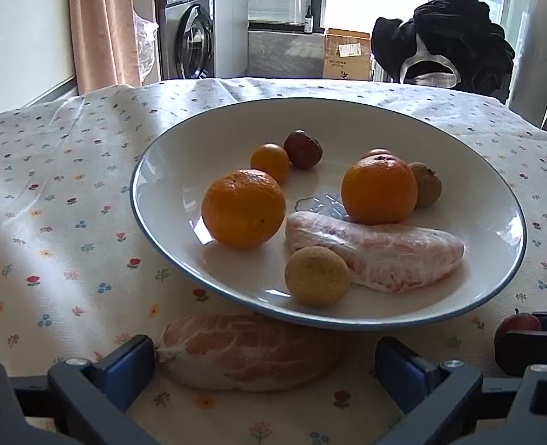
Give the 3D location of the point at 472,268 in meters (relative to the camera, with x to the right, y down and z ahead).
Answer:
(0.095, 0.021, 0.174)

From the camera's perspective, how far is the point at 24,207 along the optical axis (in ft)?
0.749

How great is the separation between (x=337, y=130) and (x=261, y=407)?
0.651ft

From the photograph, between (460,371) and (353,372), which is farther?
(353,372)

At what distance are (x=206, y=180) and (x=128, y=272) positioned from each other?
7.2cm

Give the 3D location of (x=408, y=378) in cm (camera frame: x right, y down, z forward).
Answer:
(4.0, 4.5, 10.6)

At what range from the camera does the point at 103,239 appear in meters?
0.210

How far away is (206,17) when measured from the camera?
1789 mm

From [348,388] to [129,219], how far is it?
0.503 ft

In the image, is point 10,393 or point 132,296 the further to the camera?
point 132,296

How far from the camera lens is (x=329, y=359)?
14.0cm

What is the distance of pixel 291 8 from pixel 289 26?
12.8cm

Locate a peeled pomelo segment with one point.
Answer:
(373, 250)

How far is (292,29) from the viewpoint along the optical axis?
2568 millimetres

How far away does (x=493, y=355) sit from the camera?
157mm

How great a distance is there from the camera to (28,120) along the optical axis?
1.177 ft

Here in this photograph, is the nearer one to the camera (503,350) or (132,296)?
(503,350)

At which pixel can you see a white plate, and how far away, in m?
[501, 188], 0.202 m

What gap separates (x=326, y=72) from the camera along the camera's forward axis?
2.307 m
